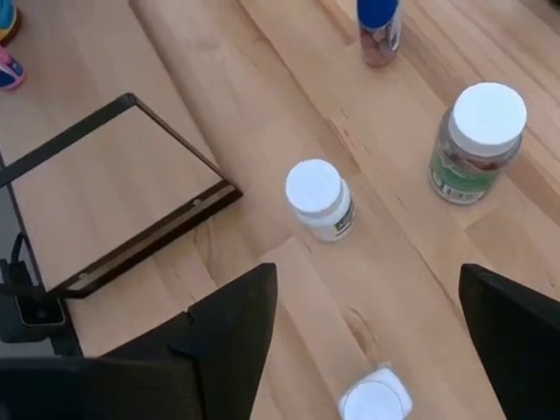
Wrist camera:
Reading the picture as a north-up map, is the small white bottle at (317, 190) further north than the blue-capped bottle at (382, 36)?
No
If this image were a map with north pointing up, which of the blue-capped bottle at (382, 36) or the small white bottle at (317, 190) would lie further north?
The blue-capped bottle
